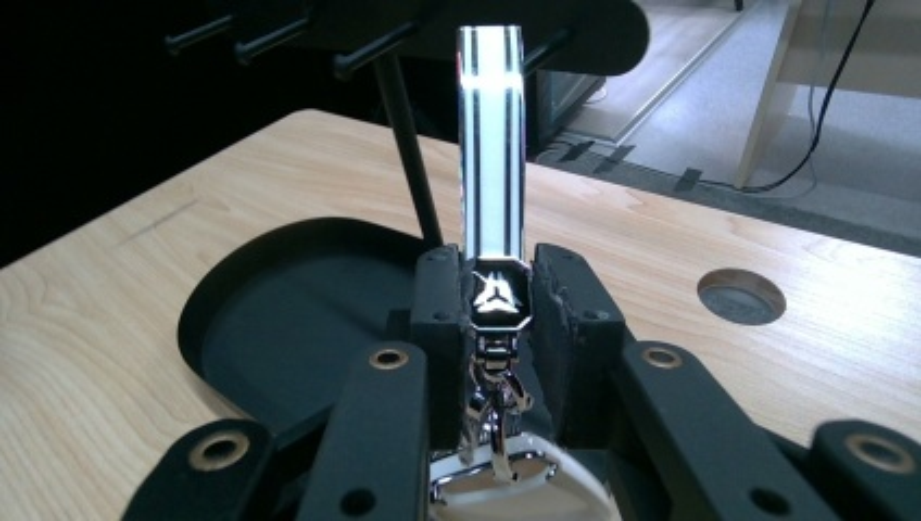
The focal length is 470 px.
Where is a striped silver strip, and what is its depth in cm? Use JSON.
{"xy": [489, 81], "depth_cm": 9.7}
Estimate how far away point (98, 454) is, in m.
0.273
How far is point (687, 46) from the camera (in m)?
2.265
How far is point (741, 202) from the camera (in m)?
1.352
